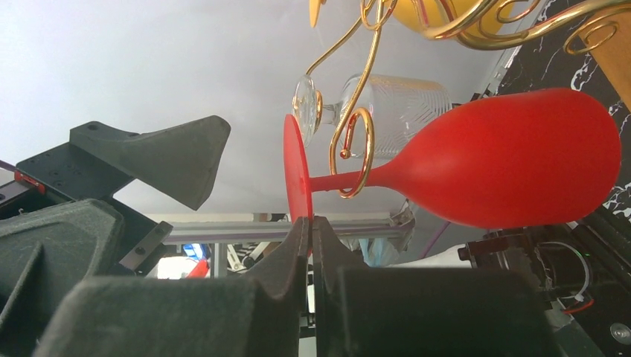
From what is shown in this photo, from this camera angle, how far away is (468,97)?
23.05 inches

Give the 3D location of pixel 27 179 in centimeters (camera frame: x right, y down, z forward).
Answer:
(-17.2, -0.1, 19.0)

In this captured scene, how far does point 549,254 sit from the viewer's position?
364 millimetres

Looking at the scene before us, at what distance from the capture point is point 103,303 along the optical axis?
0.032m

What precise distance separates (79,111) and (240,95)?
233 mm

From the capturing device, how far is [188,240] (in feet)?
2.018

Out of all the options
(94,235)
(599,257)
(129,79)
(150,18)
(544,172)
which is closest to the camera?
(94,235)

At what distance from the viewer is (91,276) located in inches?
4.70

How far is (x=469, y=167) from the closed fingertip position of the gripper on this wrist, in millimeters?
79

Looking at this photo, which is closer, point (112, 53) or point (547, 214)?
point (547, 214)

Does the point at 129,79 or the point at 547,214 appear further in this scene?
the point at 129,79

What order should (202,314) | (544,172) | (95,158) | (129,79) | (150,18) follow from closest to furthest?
(202,314), (544,172), (95,158), (150,18), (129,79)

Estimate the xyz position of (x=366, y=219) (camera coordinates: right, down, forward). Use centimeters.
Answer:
(11.3, 8.5, 72.4)

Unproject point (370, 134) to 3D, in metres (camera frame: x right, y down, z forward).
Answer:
(0.024, -0.021, 0.145)

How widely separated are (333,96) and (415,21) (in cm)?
24.5

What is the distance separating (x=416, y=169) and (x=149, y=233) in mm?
176

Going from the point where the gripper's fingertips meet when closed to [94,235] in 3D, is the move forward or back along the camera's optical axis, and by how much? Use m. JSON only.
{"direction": "back", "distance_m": 0.036}

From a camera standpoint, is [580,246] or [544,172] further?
[580,246]

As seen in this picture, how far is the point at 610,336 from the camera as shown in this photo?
13.39 inches

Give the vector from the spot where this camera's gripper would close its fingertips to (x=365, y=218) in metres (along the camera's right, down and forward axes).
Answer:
(0.114, 0.063, 0.582)

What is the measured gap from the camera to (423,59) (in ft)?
1.697

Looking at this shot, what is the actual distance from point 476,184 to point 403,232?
0.595 metres

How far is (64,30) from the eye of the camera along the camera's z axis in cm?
39.7

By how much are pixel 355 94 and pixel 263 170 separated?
0.427 m

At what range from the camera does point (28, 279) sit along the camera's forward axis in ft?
0.406

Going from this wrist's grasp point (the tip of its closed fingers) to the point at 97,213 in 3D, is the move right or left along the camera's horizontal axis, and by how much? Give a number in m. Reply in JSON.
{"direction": "left", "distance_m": 0.074}

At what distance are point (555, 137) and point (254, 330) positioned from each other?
161 mm
